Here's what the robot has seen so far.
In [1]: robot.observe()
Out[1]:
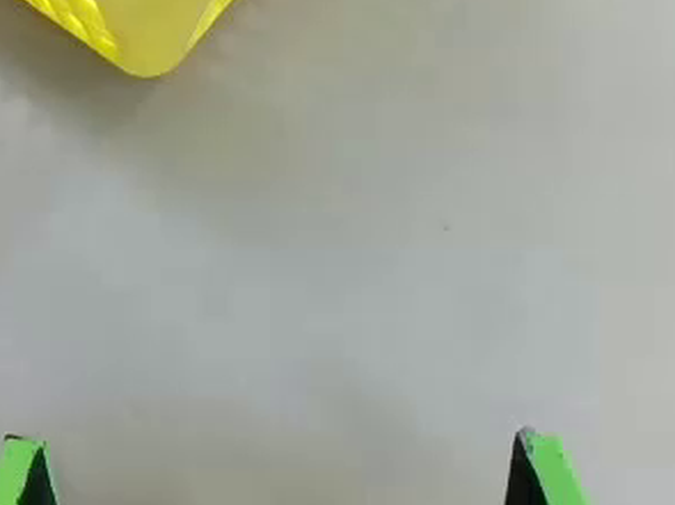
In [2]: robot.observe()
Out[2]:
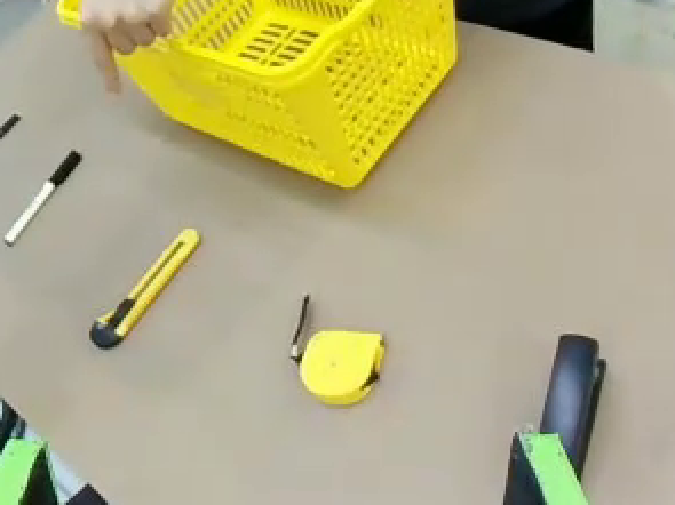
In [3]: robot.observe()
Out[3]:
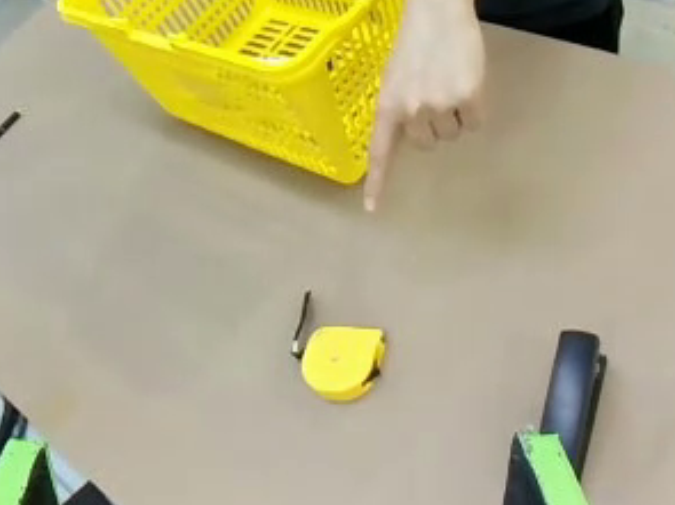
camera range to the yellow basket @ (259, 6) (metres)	0.95
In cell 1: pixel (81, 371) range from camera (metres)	0.24
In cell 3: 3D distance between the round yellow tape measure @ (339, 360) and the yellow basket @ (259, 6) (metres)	0.50
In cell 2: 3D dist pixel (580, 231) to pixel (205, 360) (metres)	0.34
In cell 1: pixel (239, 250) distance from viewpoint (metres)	0.26
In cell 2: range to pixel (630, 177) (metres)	0.68
